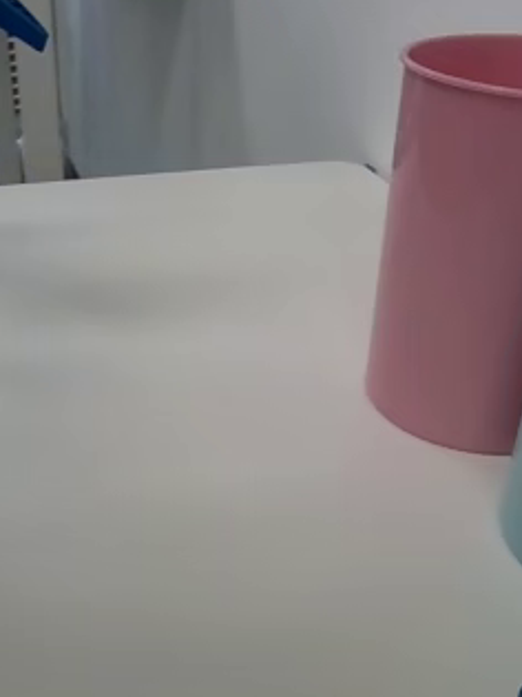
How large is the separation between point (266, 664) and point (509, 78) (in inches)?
16.53

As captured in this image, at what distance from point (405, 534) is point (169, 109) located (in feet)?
5.436

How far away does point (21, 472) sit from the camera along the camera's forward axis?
1.719 ft

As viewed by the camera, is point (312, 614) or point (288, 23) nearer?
point (312, 614)

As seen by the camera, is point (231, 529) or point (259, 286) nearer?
point (231, 529)

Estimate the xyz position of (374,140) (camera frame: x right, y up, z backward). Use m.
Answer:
(0.135, 0.246, -1.105)

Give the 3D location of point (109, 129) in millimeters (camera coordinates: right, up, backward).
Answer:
(-455, 648, -2682)

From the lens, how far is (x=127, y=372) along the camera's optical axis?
25.04 inches

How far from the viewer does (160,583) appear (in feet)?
1.464

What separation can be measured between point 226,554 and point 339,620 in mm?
74

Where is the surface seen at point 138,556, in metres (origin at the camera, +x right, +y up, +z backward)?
(-0.067, -0.113, -0.463)

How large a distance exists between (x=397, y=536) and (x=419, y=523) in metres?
0.019

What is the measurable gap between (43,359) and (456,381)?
0.298 meters

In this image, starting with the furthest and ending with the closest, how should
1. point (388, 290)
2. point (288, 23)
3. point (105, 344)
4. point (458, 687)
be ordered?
point (288, 23), point (105, 344), point (388, 290), point (458, 687)

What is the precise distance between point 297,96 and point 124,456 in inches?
35.01

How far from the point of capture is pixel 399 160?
0.545 meters

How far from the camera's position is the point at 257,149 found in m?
1.487

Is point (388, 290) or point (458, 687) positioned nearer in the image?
point (458, 687)

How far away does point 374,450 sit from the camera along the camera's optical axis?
567mm

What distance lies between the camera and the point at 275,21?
4.461 ft

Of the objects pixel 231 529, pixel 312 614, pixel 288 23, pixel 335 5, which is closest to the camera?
pixel 312 614

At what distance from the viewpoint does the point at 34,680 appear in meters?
0.382

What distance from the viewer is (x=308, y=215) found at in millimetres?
937
